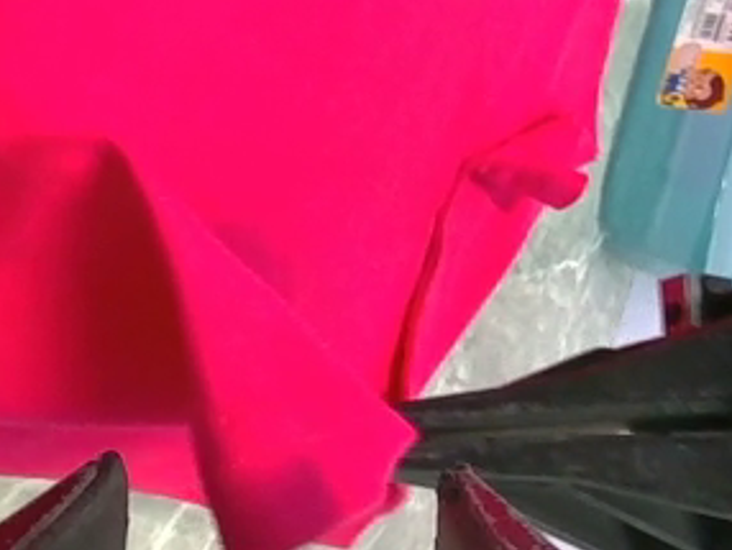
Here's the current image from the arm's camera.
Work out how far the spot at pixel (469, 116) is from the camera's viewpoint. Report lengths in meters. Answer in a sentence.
Seen from the camera, the spot at pixel (469, 116) lies at a depth of 0.473 meters.
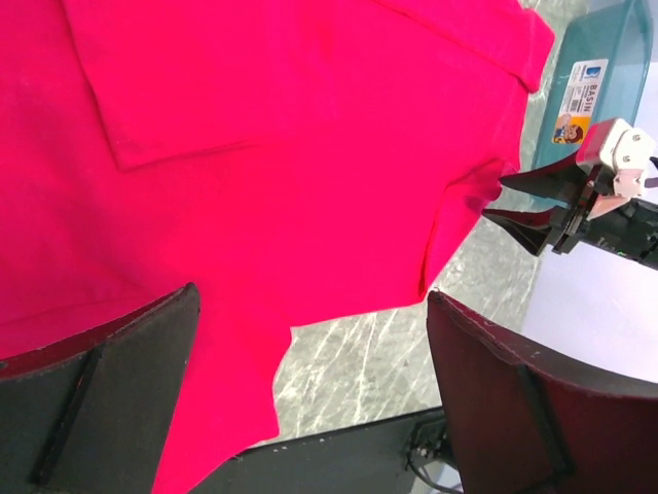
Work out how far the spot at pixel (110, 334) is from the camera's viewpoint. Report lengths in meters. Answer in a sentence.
Seen from the camera, the spot at pixel (110, 334) lies at a depth of 0.096 meters.
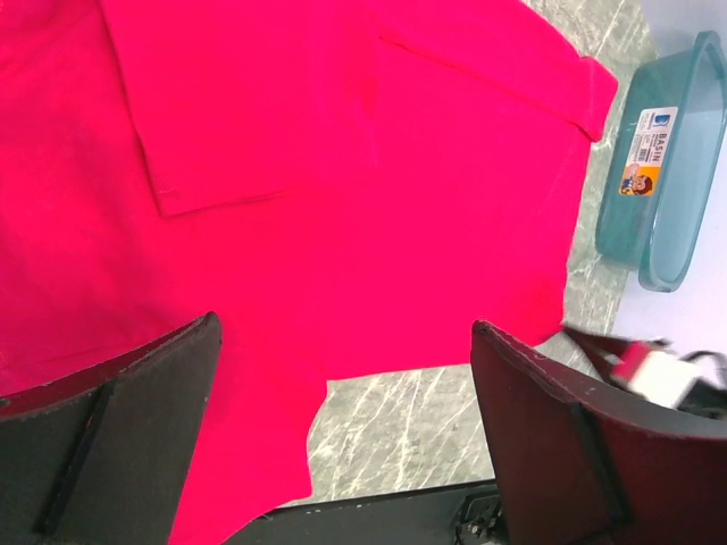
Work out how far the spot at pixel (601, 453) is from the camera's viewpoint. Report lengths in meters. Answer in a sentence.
Seen from the camera, the spot at pixel (601, 453) lies at a depth of 0.068 meters.
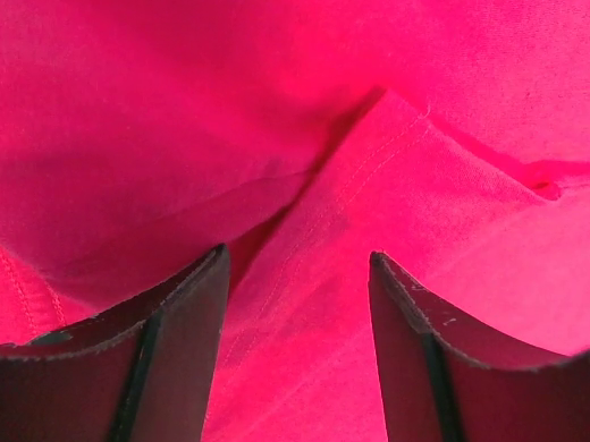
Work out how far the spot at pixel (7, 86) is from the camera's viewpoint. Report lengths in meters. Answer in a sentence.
Seen from the camera, the spot at pixel (7, 86) lies at a depth of 0.104 meters.
